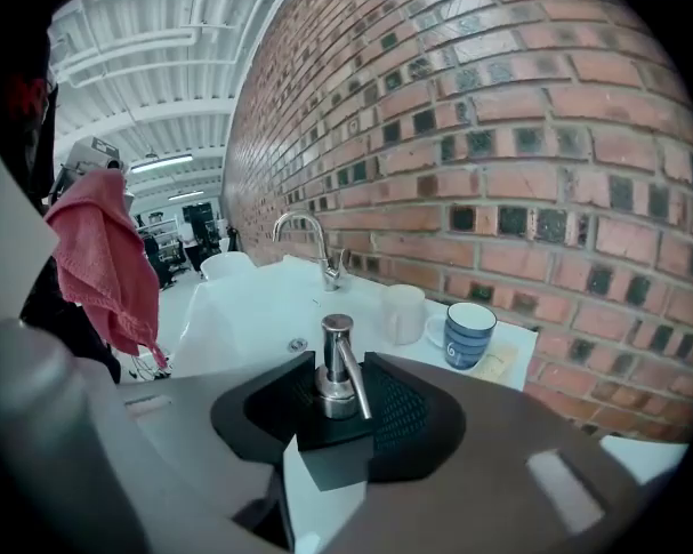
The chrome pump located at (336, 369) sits 9.7cm from the camera.
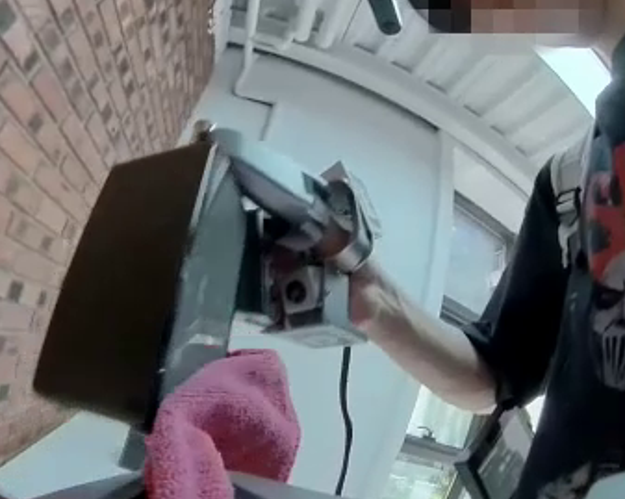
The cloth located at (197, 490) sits 5.5cm from the camera.
